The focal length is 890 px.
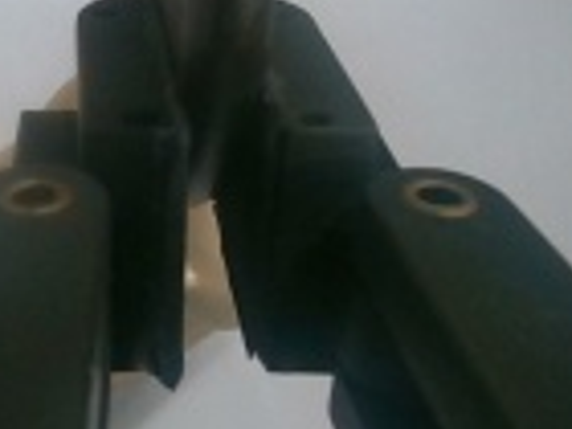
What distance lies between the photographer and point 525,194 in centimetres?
41.1

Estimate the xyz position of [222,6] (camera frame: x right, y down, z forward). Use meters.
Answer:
(-0.006, -0.019, 0.082)

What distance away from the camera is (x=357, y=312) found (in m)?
0.082

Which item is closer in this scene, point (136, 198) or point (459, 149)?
point (136, 198)

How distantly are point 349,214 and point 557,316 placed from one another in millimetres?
22

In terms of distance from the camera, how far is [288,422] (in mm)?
284

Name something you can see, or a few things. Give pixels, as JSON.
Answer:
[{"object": "tan cup", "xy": [202, 283]}]

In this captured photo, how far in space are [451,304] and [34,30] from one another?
0.242 m

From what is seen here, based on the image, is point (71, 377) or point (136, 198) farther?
point (136, 198)

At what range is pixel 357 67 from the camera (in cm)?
37.5

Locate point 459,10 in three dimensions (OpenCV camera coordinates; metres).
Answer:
(0.081, -0.098, 0.440)

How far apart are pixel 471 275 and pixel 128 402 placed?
196 millimetres

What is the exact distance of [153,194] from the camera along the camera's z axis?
0.272ft

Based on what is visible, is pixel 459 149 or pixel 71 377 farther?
pixel 459 149

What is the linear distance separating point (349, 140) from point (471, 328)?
0.026 m

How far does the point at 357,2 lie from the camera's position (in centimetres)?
39.4

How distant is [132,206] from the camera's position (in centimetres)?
8.3

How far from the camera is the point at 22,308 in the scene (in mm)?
62
